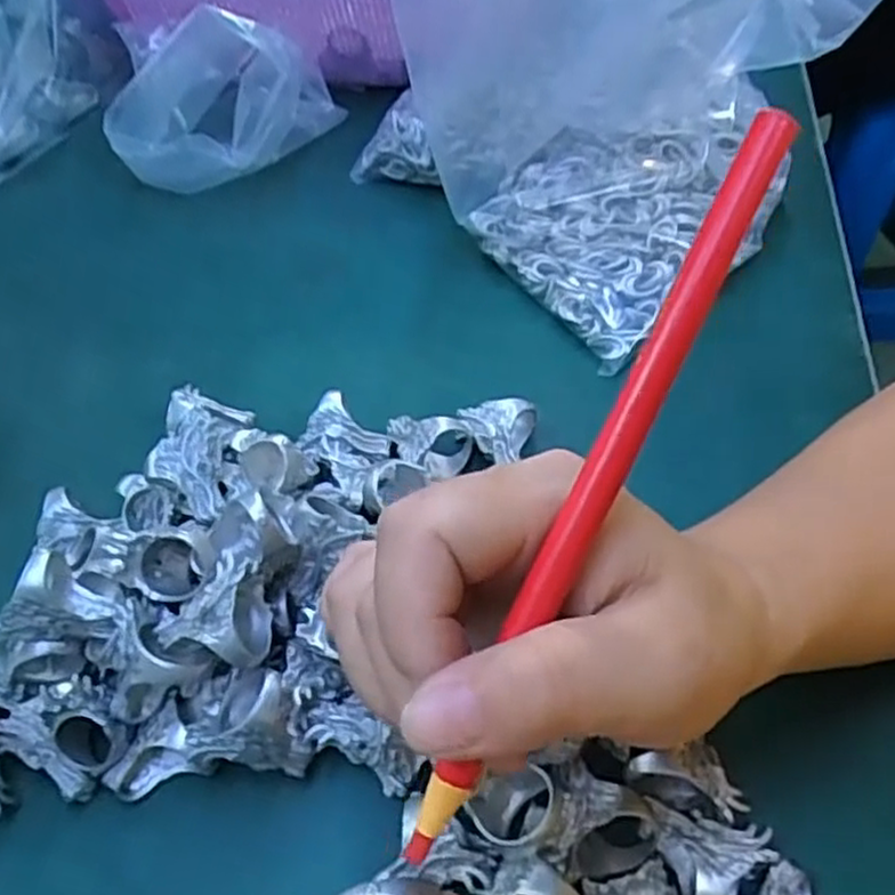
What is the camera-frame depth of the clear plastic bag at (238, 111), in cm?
46.4
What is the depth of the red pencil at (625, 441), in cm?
17.1
